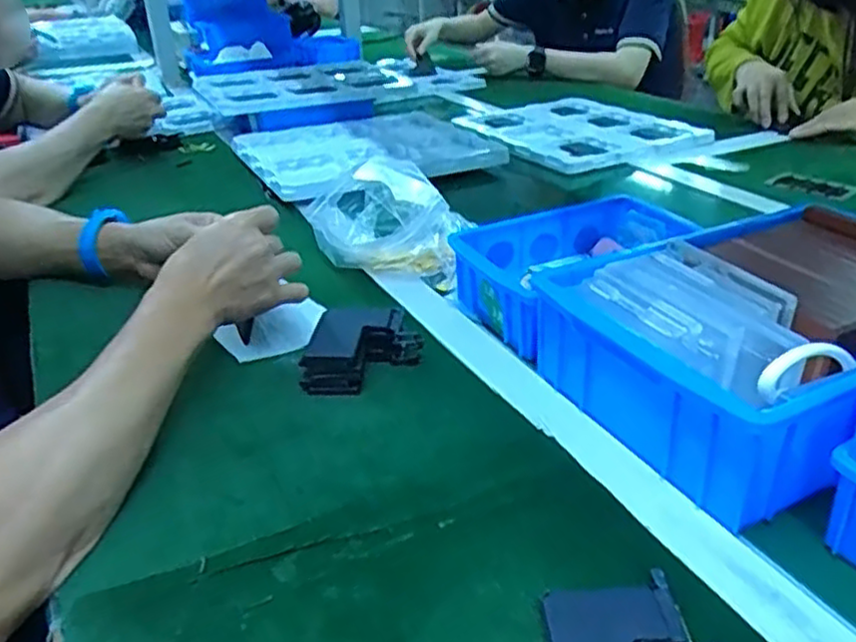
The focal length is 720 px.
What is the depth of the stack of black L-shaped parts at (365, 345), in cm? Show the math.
Opposite edges: (299, 360), (420, 359)
Real span ≈ 9.1 cm
Span in pixels = √((420 − 299)² + (360 − 359)²) = 121 px
Distance from the camera = focal length × real span ÷ span in pixels = 720 × 9.1 ÷ 121 = 54.1 cm
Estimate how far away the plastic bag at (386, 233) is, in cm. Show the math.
Opposite edges: (302, 211), (451, 246)
Real span ≈ 14.8 cm
Span in pixels = √((451 − 302)² + (246 − 211)²) = 153 px
Distance from the camera = focal length × real span ÷ span in pixels = 720 × 14.8 ÷ 153 = 69.6 cm
